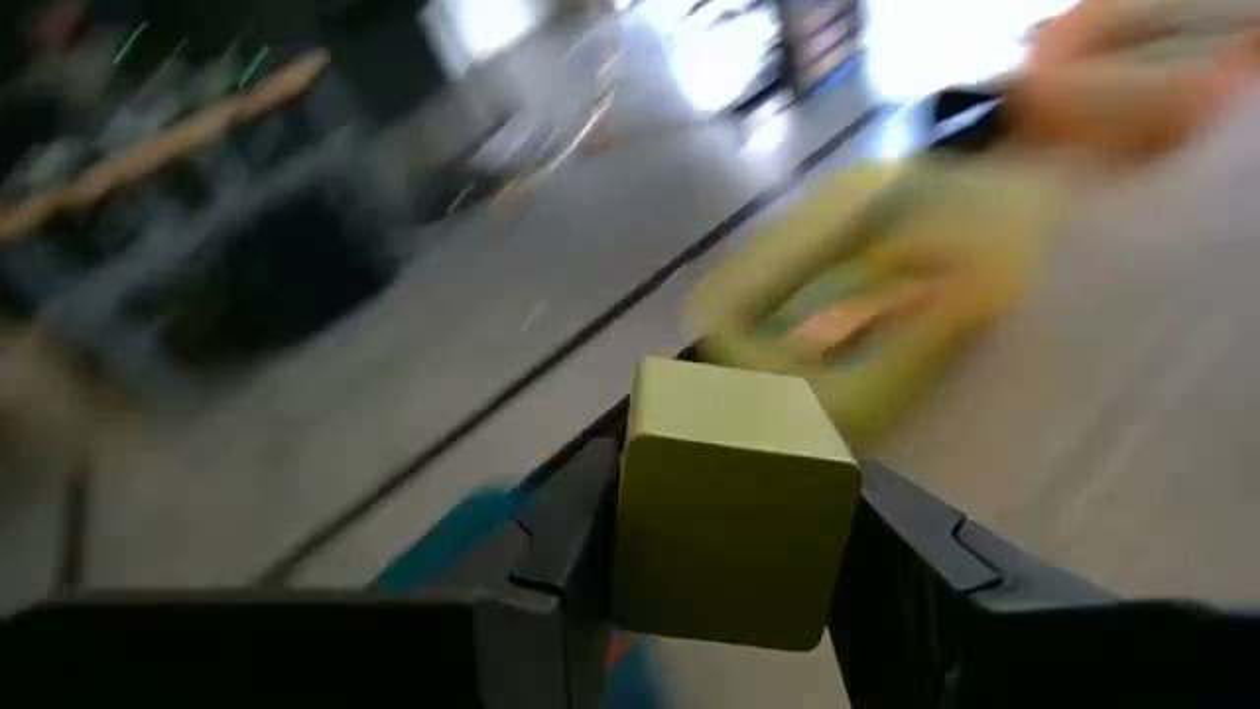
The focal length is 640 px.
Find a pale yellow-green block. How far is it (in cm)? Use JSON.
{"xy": [741, 479], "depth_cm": 7.8}
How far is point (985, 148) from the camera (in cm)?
52.0
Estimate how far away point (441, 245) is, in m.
2.85
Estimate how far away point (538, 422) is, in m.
1.76
